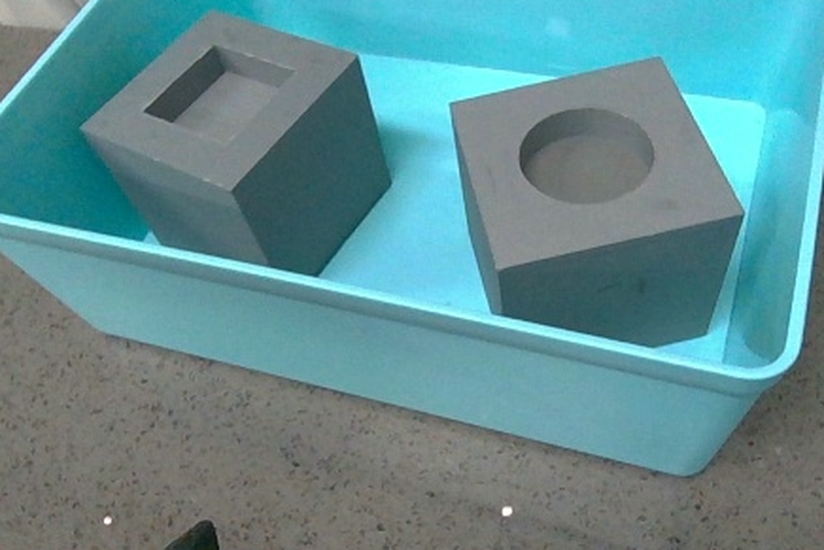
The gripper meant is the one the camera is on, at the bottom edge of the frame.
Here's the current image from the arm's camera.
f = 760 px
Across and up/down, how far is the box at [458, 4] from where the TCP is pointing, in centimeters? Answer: 0.6 centimeters to the left; 4.0 centimeters up
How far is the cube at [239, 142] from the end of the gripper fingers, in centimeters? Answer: 25.8 centimeters
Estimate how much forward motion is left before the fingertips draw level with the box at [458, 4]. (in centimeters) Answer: 37.6 centimeters
